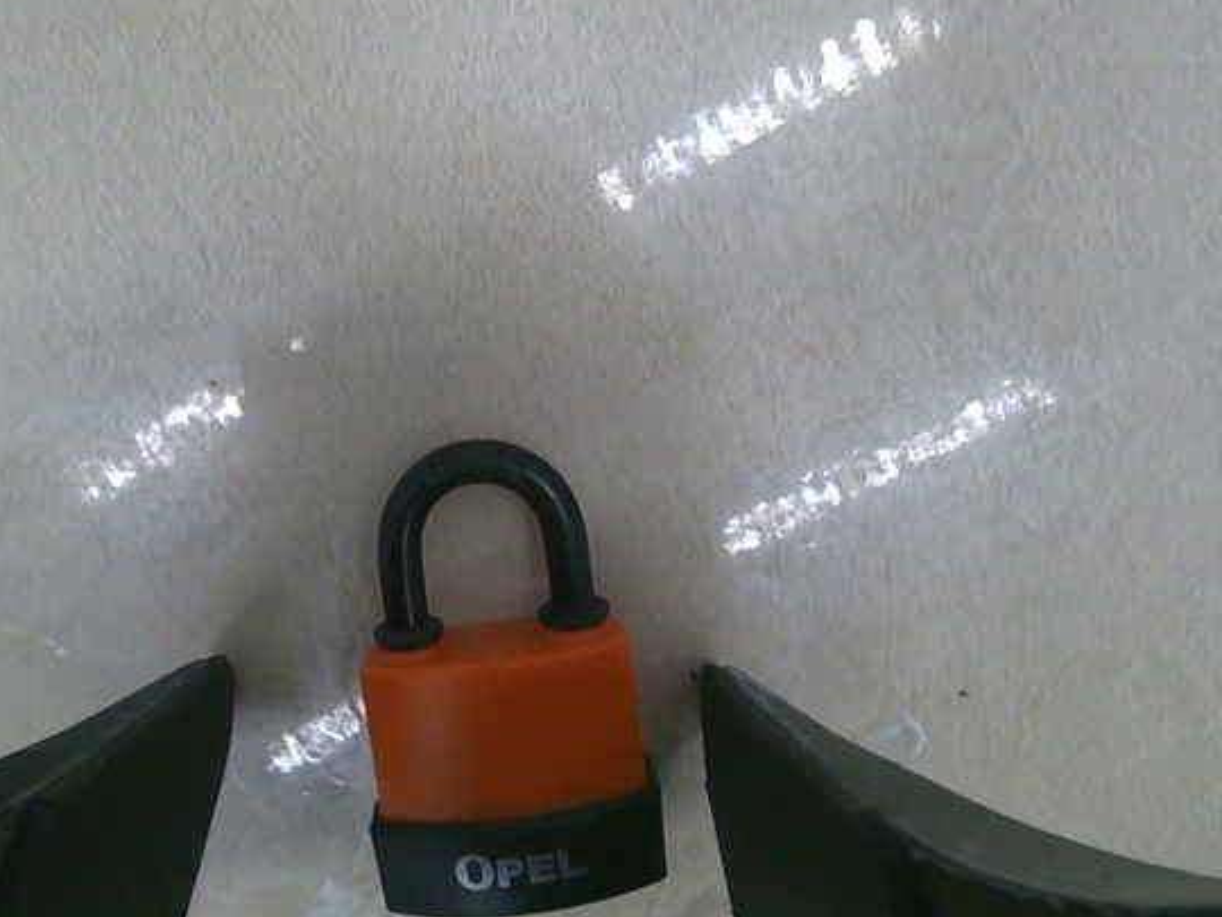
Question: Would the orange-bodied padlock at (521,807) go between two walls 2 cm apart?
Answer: No.

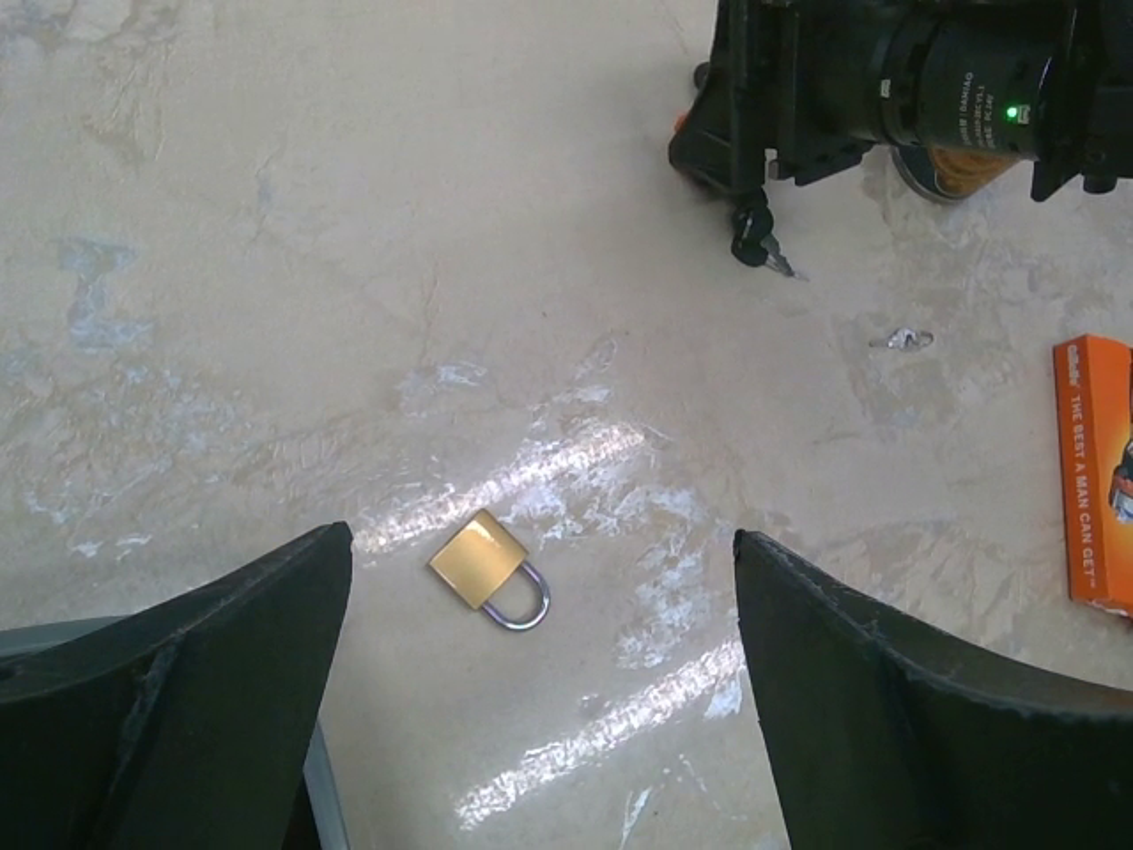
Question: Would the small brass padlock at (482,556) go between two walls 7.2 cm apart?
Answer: Yes.

